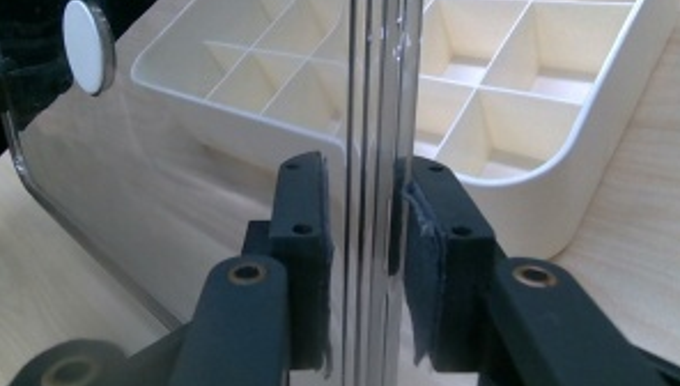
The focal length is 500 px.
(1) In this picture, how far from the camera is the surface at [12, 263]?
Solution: 399 mm.
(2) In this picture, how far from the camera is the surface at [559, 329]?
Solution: 63 mm.
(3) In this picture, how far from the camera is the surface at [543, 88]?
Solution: 280 mm.
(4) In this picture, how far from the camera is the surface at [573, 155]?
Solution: 173 mm.
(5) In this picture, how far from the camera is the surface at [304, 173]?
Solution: 98 mm.
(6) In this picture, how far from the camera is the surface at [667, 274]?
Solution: 206 mm.
